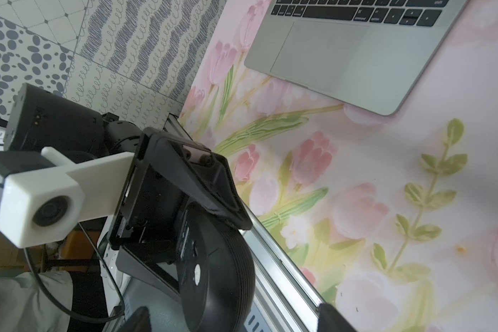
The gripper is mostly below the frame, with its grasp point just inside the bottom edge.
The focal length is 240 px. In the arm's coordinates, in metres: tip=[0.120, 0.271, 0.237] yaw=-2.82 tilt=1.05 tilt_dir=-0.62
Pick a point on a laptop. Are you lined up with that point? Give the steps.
Laptop: pixel (350, 35)
Where the gripper would land if lowered vertically: (393, 287)
Gap right in the picture ≈ 0.005 m (measured in the arm's xy plane; from this camera angle, the point appears left of the landing spot)
Gap up in the picture ≈ 0.294 m
Picture right, in the arm's axes = (cos(yaw), sin(yaw)) = (cos(-2.82), sin(-2.82)) = (-0.949, -0.316)
Picture up, in the arm's axes = (-sin(yaw), cos(yaw)) = (0.316, -0.949)
Move = gap right × picture right + gap up × picture up = 0.005 × (-0.949, -0.316) + 0.294 × (0.316, -0.949) = (0.088, -0.281) m
New position = tip + move = (0.120, 0.271) + (0.088, -0.281) = (0.208, -0.010) m
Distance to move = √(0.088² + (-0.281)²) = 0.294 m
Lined up (within 0.02 m)? 0.294 ≥ 0.02, so no
